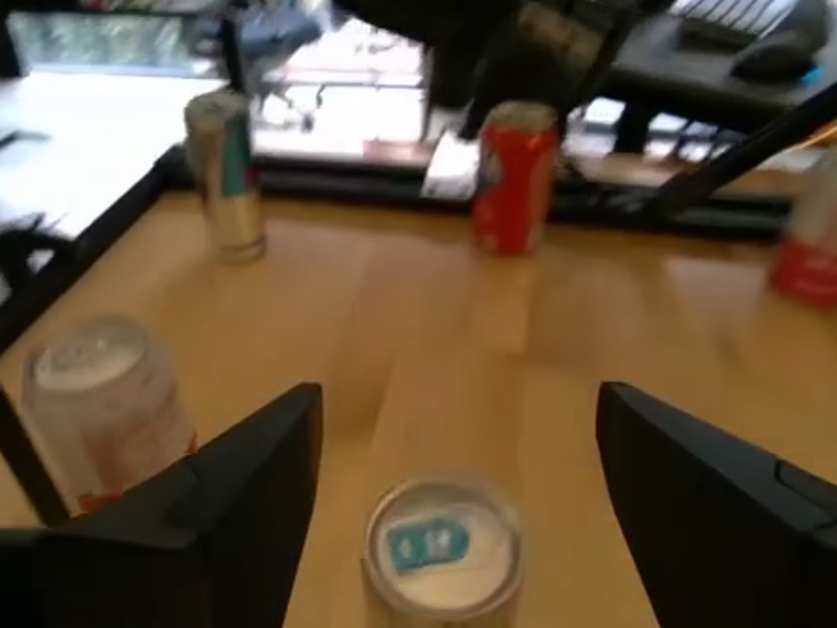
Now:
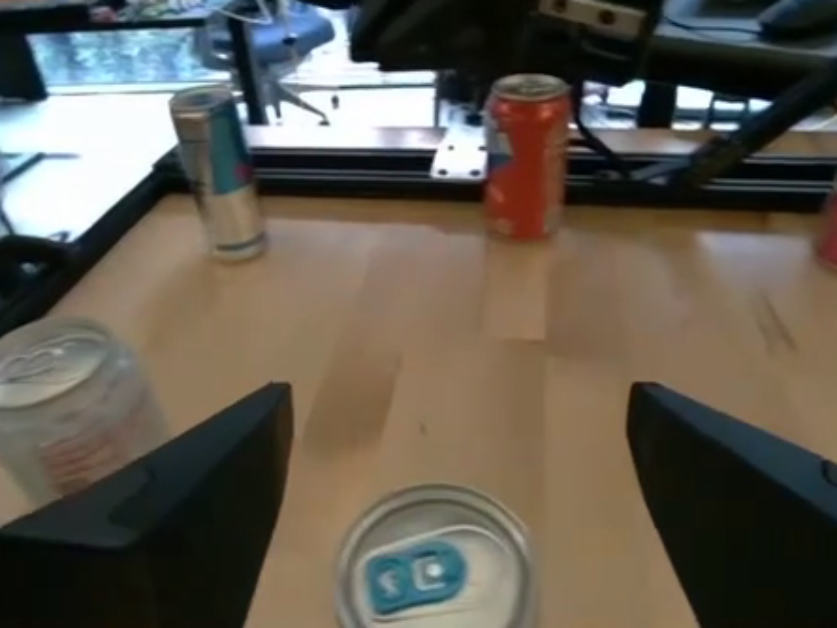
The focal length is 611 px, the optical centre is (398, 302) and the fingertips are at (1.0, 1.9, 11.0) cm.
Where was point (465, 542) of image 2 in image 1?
[467, 516]
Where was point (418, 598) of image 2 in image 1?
[431, 559]
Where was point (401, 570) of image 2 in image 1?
[416, 538]
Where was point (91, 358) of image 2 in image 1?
[131, 352]
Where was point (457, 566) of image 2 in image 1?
[461, 535]
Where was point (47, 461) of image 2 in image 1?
[90, 442]
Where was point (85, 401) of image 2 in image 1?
[125, 390]
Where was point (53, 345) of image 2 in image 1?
[96, 337]
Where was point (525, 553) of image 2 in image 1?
[515, 527]
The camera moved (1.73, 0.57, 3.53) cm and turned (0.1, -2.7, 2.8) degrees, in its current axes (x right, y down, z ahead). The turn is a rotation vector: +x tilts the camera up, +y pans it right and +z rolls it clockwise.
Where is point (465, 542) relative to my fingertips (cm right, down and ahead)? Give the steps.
Same point in image 1: (467, 516)
Lens distortion: small
Without the rotation = (467, 516) rotated by (-0.1, 2.7, -2.8) degrees = (507, 514)
Parallax in x = 507 - 465 = 42 px
Pixels from centre = 507 - 398 = 109 px
Depth = (focal length * move right - pixels from centre * move ahead) / parallax = (611 * 1.73 - 109 * 3.53) / 42 = (1057.03 - 384.77) / 42 = 672.26 / 42 = 16.0 cm
Right of the camera = (x - centre x) * depth / focal length = (465 - 398) * 16.0 / 611 = 1.8 cm
Down from the camera = (y - centre y) * depth / focal length = (542 - 302) * 16.0 / 611 = 6.3 cm
Offset = (right, down, depth) - fingertips = (1.8, 6.3, 16.0) - (1.0, 1.9, 11.0) = (0.8, 4.4, 5.0) cm
Between the fingers? no
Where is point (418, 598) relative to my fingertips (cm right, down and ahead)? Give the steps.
Same point in image 1: (431, 559)
Lens distortion: small
Without the rotation = (431, 559) rotated by (-0.1, 2.7, -2.8) degrees = (473, 559)
Parallax in x = 473 - 418 = 55 px
Pixels from centre = 473 - 398 = 75 px
Depth = (focal length * move right - pixels from centre * move ahead) / parallax = (611 * 1.73 - 75 * 3.53) / 55 = (1057.03 - 264.75) / 55 = 792.28 / 55 = 14.4 cm
Right of the camera = (x - centre x) * depth / focal length = (418 - 398) * 14.4 / 611 = 0.5 cm
Down from the camera = (y - centre y) * depth / focal length = (598 - 302) * 14.4 / 611 = 7.0 cm
Offset = (right, down, depth) - fingertips = (0.5, 7.0, 14.4) - (1.0, 1.9, 11.0) = (-0.5, 5.1, 3.4) cm
Between the fingers? no
